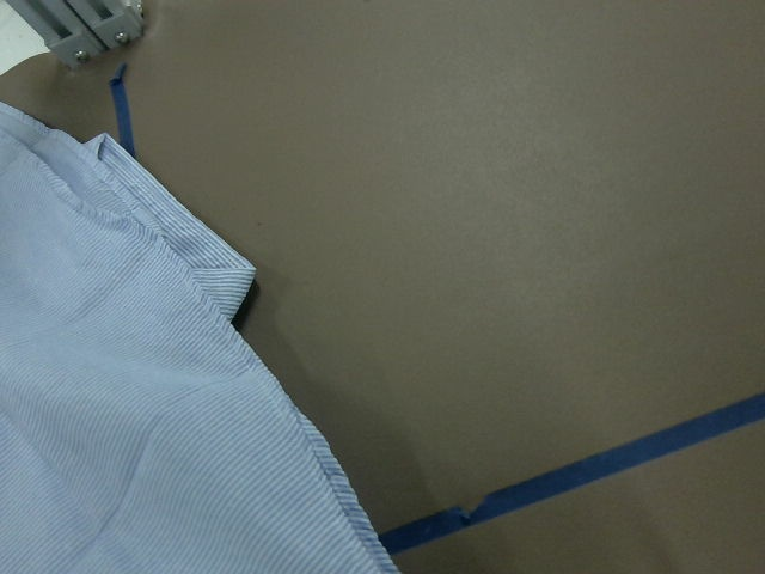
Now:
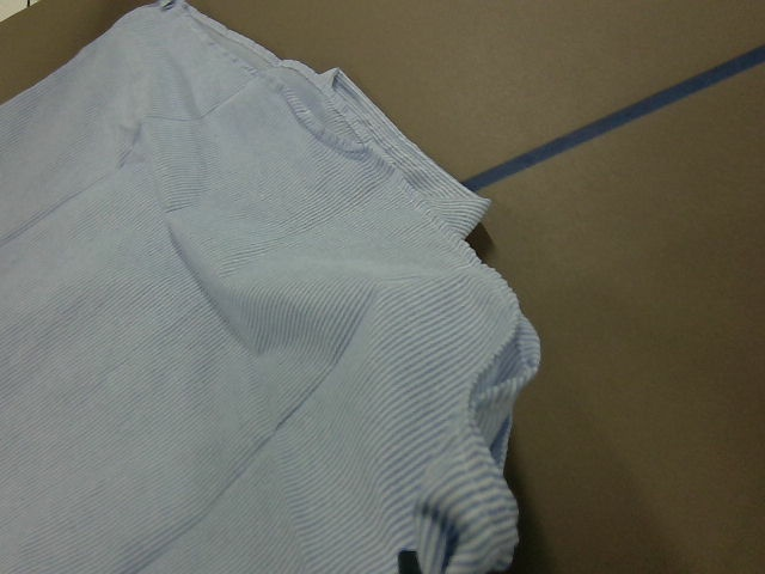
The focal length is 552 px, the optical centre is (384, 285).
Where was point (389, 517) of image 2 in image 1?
out of view
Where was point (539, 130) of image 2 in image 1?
[600, 430]
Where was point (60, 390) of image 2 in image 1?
out of view
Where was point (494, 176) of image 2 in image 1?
[541, 494]
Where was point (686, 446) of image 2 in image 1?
out of view
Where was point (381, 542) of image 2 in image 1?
out of view
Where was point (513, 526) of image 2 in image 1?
out of view
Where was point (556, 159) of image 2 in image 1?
[623, 482]
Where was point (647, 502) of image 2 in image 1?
out of view
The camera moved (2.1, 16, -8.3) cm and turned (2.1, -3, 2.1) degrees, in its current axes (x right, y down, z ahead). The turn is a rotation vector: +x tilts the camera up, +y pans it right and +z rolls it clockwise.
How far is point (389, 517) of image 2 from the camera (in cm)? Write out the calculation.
Same point in image 1: out of view, so can't triangulate
Estimated depth ~ 18.8 cm
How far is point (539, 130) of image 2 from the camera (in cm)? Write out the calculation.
Same point in image 1: (600, 430)
Lens distortion: small
Without the rotation = (600, 430) rotated by (-2.1, 3, -2.1) degrees = (642, 447)
Disparity in y = 447 - 130 = 317 px
Pixels from centre = 447 - 285 = 162 px
Depth = (focal length * move down - pixels from centre * move ahead) / disparity = (552 * 16 - 162 * (-8.3)) / 317 = (8832 - (-1344.6)) / 317 = 10176.6 / 317 = 32.1 cm
